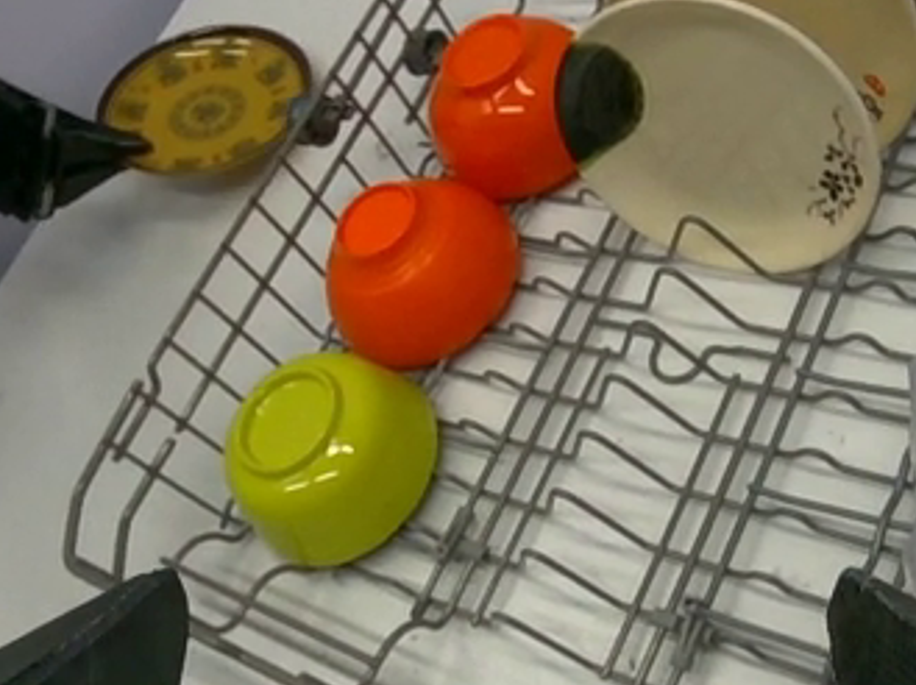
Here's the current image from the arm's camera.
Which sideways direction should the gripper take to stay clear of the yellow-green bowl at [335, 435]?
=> right
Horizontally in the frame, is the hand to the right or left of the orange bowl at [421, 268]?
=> right
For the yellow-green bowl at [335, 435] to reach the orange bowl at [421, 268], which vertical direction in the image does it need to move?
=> up
